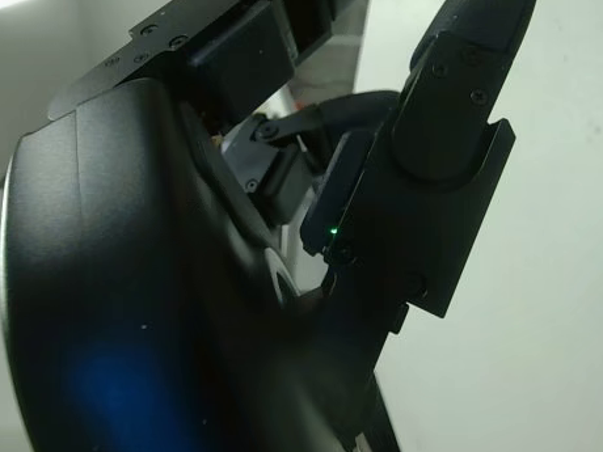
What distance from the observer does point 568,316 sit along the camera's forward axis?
0.286 metres

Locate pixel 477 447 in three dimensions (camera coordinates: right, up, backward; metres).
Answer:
(0.182, -0.227, -0.425)

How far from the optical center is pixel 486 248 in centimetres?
36.9

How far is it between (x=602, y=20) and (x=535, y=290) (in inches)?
7.77

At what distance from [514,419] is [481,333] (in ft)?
0.243

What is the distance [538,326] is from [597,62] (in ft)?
0.654

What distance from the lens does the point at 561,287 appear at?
0.287 meters

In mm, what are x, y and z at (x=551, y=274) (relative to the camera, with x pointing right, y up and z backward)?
(187, -36, -296)

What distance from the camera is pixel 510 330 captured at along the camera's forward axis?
0.351 metres

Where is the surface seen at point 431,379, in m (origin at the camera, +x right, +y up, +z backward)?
(0.164, -0.191, -0.511)

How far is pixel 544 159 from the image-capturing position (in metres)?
0.285

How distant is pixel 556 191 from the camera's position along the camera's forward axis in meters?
0.280

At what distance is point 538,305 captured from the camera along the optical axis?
1.027 ft

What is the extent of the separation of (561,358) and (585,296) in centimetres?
5.7

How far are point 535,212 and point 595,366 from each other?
110 millimetres

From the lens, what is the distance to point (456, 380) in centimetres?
45.3

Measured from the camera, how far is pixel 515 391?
0.353m
